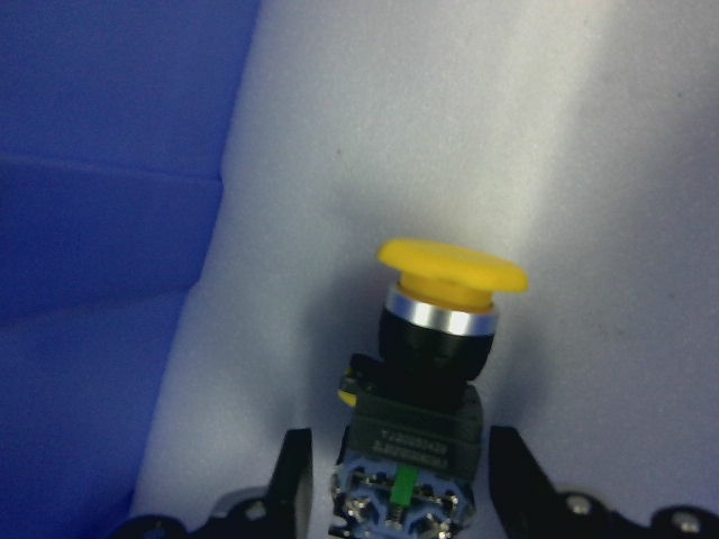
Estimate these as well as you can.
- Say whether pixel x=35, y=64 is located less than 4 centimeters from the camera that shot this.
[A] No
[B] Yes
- A
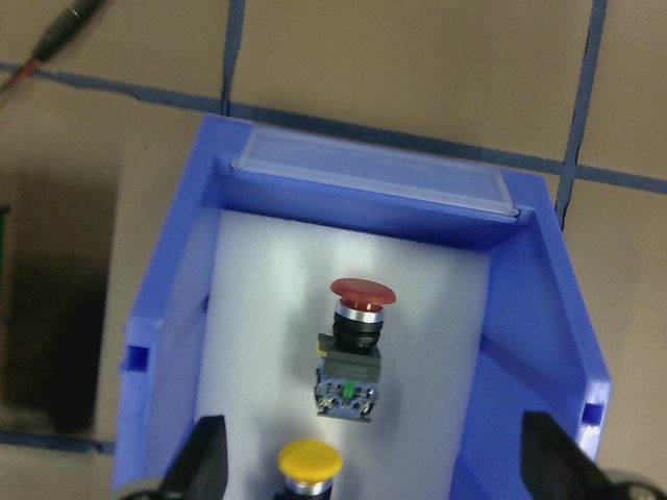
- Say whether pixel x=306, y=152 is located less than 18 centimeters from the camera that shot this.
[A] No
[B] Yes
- A
